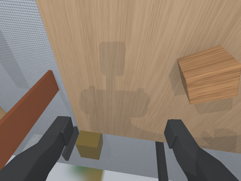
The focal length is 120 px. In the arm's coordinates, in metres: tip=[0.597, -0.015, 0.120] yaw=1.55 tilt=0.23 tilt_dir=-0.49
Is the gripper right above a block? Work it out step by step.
Block: at (210, 75)
Going straight down, the gripper lands at: (130, 50)
Gap right in the image ≈ 0.101 m
Gap up in the image ≈ 0.002 m
Image right, in the arm's axes = (cos(yaw), sin(yaw)) = (cos(1.55), sin(1.55)) = (0.021, 1.000)
Image up, in the arm's axes = (-sin(yaw), cos(yaw)) = (-1.000, 0.021)
Move = gap right × image right + gap up × image up = 0.101 × (0.021, 1.000) + 0.002 × (-1.000, 0.021) = (0.000, 0.101) m
Goal = tip + move = (0.597, -0.015) + (0.000, 0.101) = (0.597, 0.086) m
Distance to move = √(0.000² + 0.101²) = 0.101 m
Lined up (within 0.02 m)? 0.101 ≥ 0.02, so no
